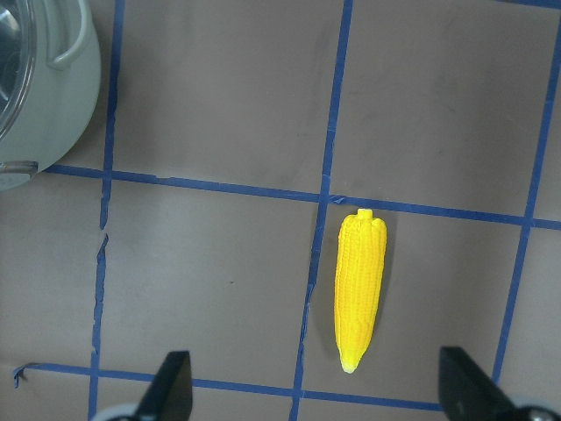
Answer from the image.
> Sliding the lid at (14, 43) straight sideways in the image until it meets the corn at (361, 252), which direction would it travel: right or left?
Right
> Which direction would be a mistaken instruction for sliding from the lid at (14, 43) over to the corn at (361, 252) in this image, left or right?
Left
